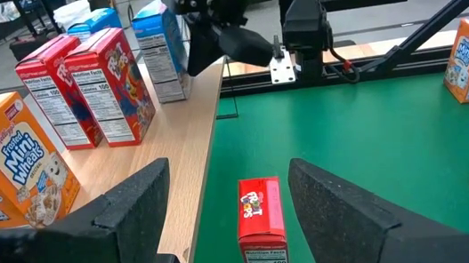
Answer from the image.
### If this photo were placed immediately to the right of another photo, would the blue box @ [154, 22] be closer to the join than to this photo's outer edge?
Yes

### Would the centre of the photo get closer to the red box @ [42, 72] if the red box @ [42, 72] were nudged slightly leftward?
No

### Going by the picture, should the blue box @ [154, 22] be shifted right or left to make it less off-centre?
Right

